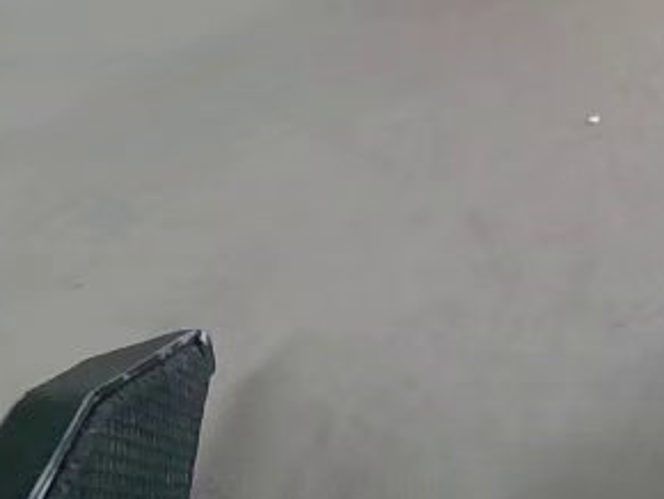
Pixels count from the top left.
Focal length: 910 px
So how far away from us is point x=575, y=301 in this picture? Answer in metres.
0.112 metres
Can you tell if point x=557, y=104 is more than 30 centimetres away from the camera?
no
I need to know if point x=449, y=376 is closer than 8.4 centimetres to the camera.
no
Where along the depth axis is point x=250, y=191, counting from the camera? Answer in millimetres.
142 millimetres
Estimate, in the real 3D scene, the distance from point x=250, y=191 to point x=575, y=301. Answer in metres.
0.055 metres
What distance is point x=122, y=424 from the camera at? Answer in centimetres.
8.0 centimetres
